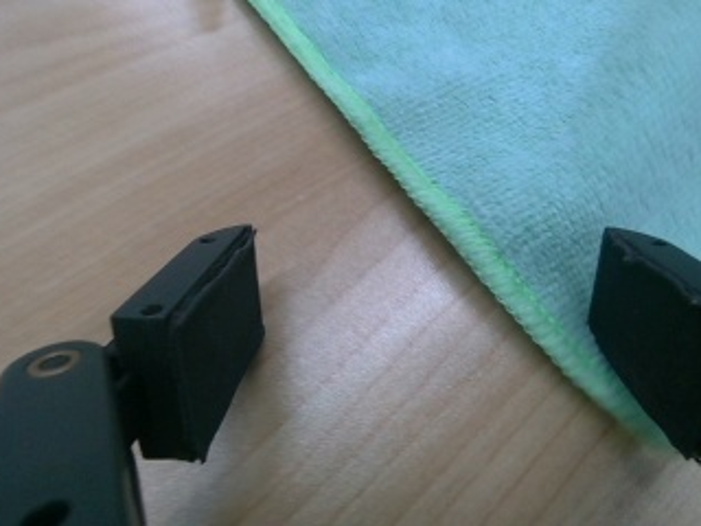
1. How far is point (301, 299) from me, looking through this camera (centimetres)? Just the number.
10.9
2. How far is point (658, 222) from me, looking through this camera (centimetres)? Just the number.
9.6
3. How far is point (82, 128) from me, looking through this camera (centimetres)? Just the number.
13.4
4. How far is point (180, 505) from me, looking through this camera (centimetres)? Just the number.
9.3
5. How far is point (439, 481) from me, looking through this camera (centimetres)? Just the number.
9.1
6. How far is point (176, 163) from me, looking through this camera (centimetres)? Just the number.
12.8
